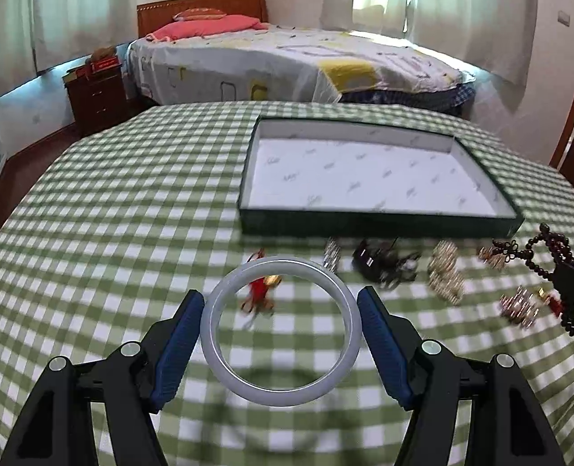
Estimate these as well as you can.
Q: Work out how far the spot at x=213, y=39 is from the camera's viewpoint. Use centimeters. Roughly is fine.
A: 127 centimeters.
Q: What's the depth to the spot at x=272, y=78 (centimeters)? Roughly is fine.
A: 68 centimeters.
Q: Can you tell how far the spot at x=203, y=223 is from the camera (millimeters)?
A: 265 millimeters.
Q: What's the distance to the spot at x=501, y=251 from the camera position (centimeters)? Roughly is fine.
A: 24 centimeters.
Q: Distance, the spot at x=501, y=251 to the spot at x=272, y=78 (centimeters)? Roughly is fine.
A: 70 centimeters.
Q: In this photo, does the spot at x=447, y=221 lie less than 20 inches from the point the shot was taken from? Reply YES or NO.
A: YES.
